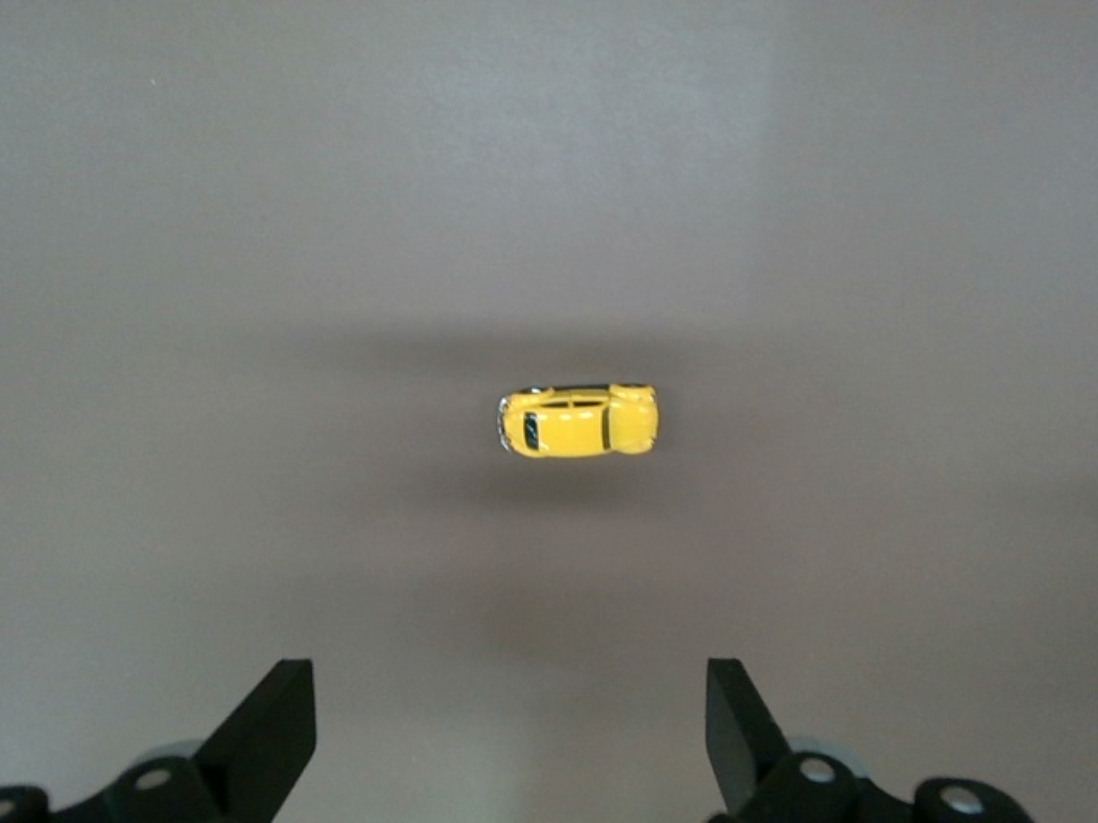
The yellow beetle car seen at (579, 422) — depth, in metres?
0.436 metres
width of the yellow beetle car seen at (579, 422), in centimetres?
4.8 centimetres
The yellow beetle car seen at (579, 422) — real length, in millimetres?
108 millimetres
